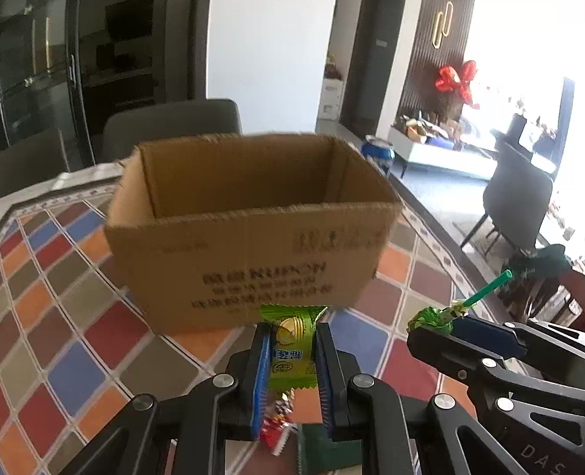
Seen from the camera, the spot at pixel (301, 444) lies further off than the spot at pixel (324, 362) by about 8.5 cm.
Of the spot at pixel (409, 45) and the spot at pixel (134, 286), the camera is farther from the spot at pixel (409, 45).
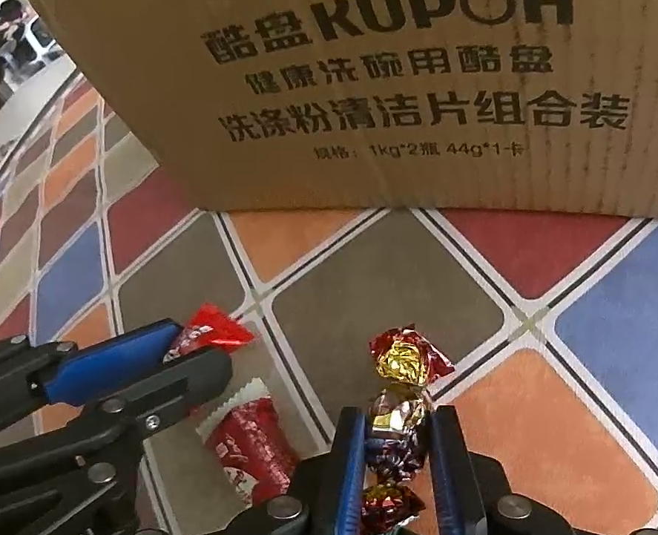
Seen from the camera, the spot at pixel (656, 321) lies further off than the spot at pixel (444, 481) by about 3.5 cm.
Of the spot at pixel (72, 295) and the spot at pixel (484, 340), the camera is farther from the spot at pixel (72, 295).
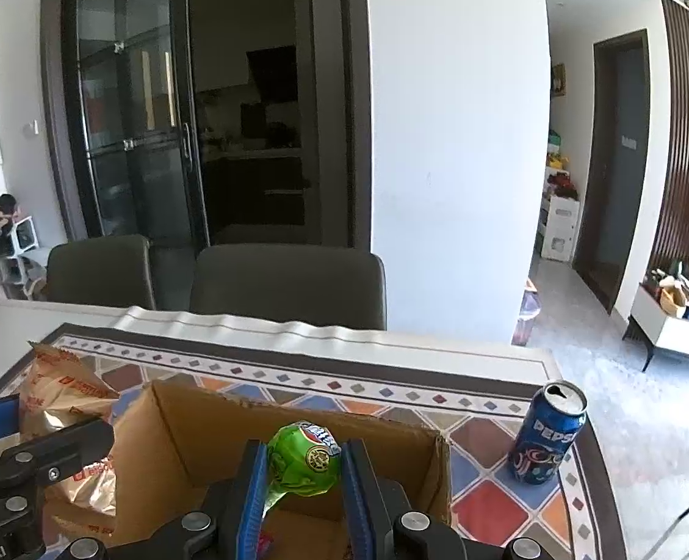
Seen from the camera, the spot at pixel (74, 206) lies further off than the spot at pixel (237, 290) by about 88.9 cm.
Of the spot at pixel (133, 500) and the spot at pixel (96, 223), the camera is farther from the spot at pixel (96, 223).
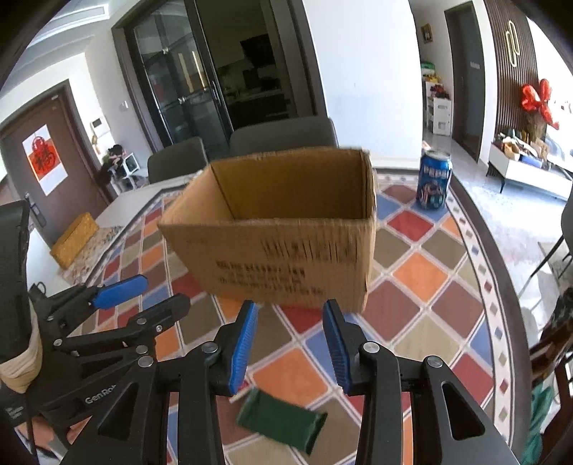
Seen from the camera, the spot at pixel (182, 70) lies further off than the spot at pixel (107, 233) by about 51.3 cm.
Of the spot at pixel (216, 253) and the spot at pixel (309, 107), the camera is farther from the spot at pixel (309, 107).
